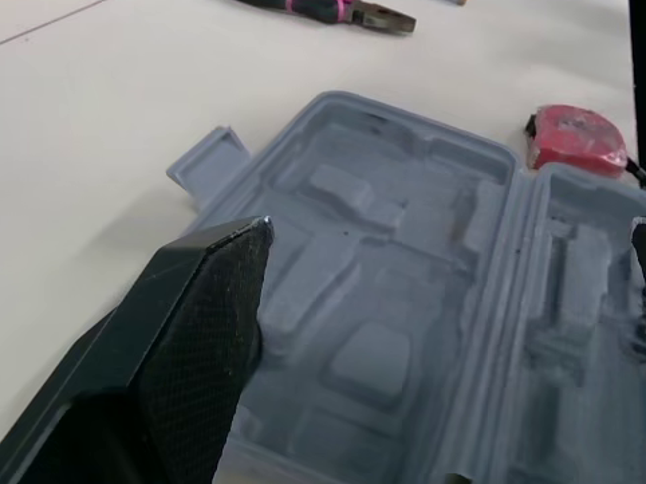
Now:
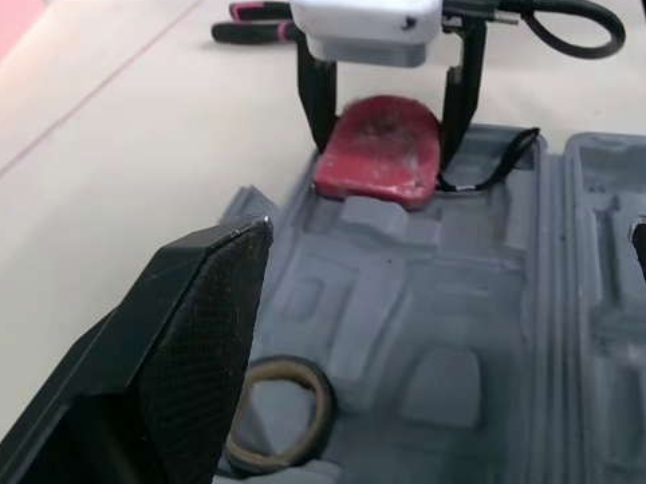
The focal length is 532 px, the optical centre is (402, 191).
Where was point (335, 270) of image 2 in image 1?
[291, 228]
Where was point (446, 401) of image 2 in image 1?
[372, 374]
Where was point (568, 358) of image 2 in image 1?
[498, 359]
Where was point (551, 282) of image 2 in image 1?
[497, 287]
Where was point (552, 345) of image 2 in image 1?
[486, 344]
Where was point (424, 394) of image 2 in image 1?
[351, 363]
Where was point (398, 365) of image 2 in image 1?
[332, 330]
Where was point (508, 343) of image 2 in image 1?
[443, 335]
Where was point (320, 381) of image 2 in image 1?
hidden
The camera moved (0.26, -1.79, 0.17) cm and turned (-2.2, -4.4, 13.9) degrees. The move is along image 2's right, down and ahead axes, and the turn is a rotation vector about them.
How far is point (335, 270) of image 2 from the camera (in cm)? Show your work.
Same point in image 1: (291, 228)
Lens distortion: small
Without the rotation = (291, 228) rotated by (2.2, 4.4, -13.9) degrees = (342, 228)
Disparity in y = 228 - 270 = -42 px
Pixels from centre = 228 - 191 = 37 px
Depth = (focal length * move down - pixels from centre * move ahead) / disparity = (532 * (-1.79) - 37 * 0.17) / (-42) = (-952.28 - 6.29) / (-42) = -958.57 / (-42) = 22.8 cm
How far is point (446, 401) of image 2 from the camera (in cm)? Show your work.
Same point in image 1: (372, 374)
Lens distortion: small
Without the rotation = (372, 374) rotated by (2.2, 4.4, -13.9) degrees = (455, 349)
Disparity in y = 349 - 401 = -52 px
Pixels from centre = 349 - 191 = 158 px
Depth = (focal length * move down - pixels from centre * move ahead) / disparity = (532 * (-1.79) - 158 * 0.17) / (-52) = (-952.28 - 26.86) / (-52) = -979.14 / (-52) = 18.8 cm
